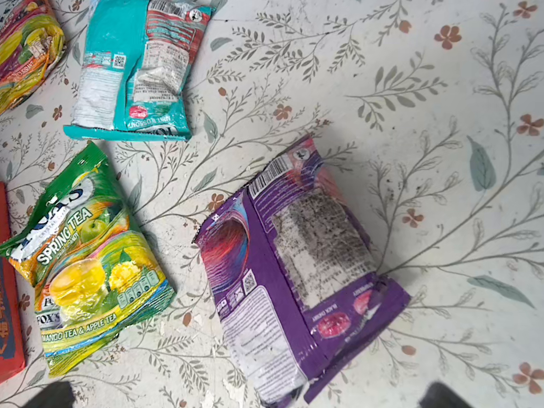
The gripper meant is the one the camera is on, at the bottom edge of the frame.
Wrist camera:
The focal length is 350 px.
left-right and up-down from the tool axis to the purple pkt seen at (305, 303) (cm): right 3.1 / down 5.3
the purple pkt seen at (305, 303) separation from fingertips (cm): 11.5
